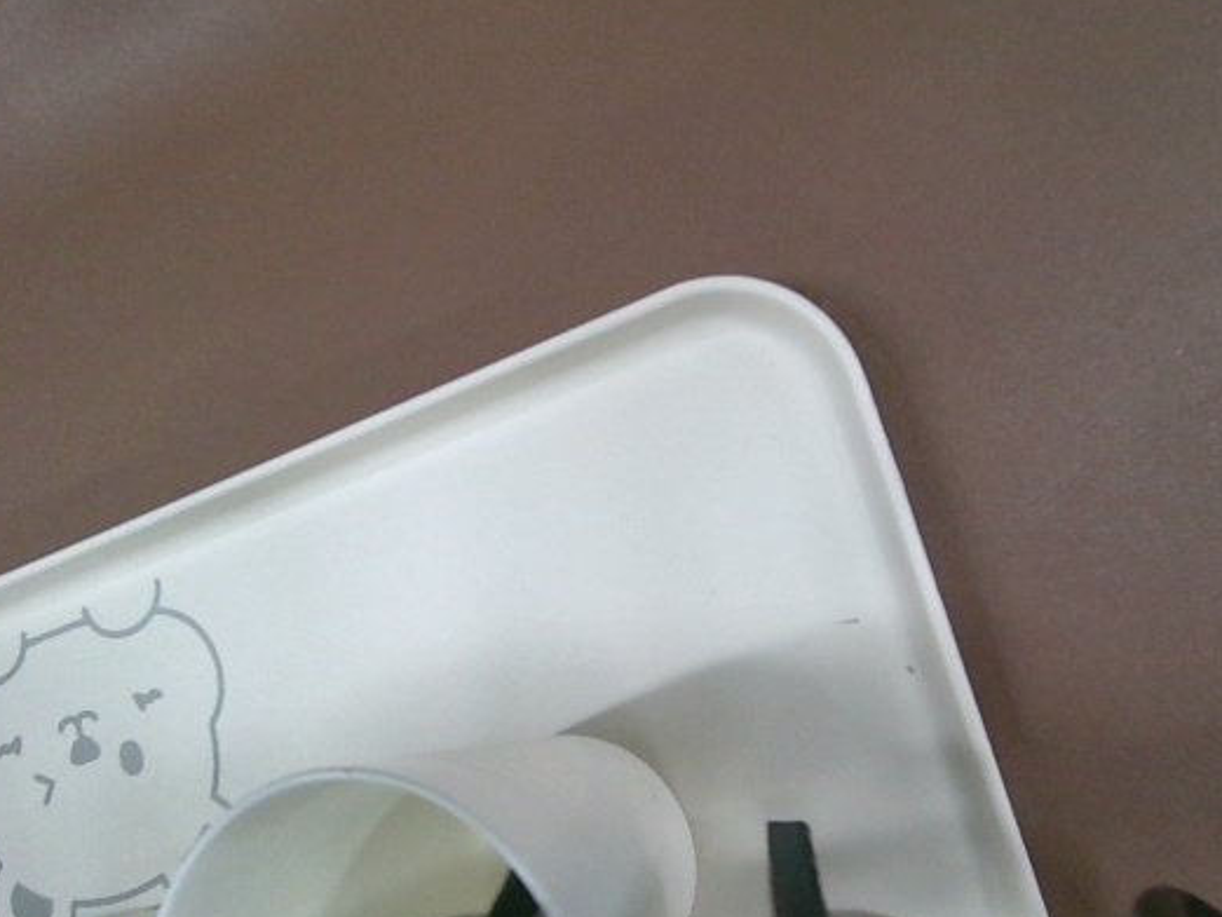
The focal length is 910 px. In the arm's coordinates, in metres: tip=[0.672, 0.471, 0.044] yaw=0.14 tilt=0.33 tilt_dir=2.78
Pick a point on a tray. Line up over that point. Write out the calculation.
Tray: at (634, 535)
Where the gripper would land: (665, 868)
Gap right in the image ≈ -0.023 m
Gap up in the image ≈ 0.062 m
Image right, in the arm's axes = (cos(yaw), sin(yaw)) = (cos(0.14), sin(0.14)) = (0.990, 0.140)
Image up, in the arm's axes = (-sin(yaw), cos(yaw)) = (-0.140, 0.990)
Move = gap right × image right + gap up × image up = -0.023 × (0.990, 0.140) + 0.062 × (-0.140, 0.990) = (-0.031, 0.058) m
New position = tip + move = (0.672, 0.471) + (-0.031, 0.058) = (0.641, 0.529) m
Length of the move = √((-0.031)² + 0.058²) = 0.066 m
Lined up to begin with (within 0.02 m)? 0.066 ≥ 0.02, so no
